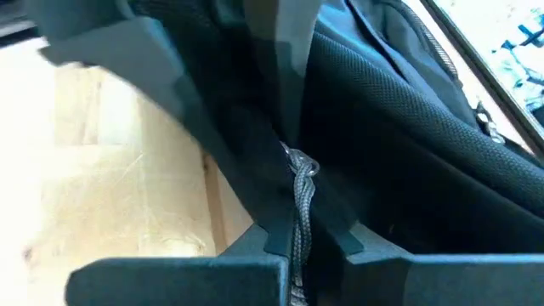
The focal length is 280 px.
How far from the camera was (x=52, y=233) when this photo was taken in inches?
5.54

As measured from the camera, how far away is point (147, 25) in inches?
3.03

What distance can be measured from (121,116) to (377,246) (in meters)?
0.185

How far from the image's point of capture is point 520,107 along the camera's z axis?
43.7 cm

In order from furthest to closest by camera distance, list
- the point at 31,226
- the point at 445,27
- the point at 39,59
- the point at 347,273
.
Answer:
the point at 445,27 → the point at 39,59 → the point at 31,226 → the point at 347,273

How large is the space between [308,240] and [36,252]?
13.9cm

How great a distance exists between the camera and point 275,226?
0.071 meters

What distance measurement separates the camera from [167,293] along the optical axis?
36 mm

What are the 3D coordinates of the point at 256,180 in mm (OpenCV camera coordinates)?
(-6, 11, 111)

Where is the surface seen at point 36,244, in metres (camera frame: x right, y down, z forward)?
(-0.118, 0.045, 0.136)

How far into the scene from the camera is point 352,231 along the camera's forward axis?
68 mm

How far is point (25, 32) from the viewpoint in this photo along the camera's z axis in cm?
19.2

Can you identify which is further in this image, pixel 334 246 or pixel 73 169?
pixel 73 169

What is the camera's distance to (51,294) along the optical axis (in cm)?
12.9

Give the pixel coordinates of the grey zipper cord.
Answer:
[302, 204]

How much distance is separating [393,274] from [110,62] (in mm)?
89

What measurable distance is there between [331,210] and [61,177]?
156 millimetres

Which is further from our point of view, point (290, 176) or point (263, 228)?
point (290, 176)
